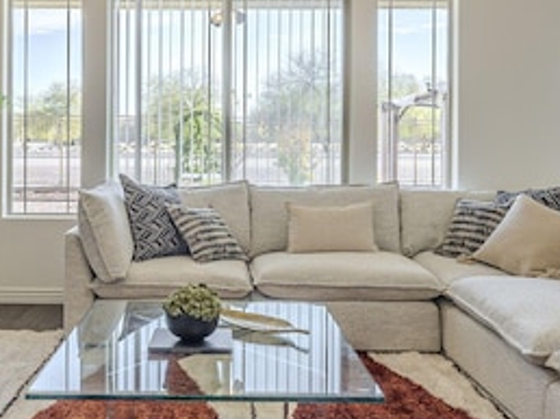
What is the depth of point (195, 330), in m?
2.076
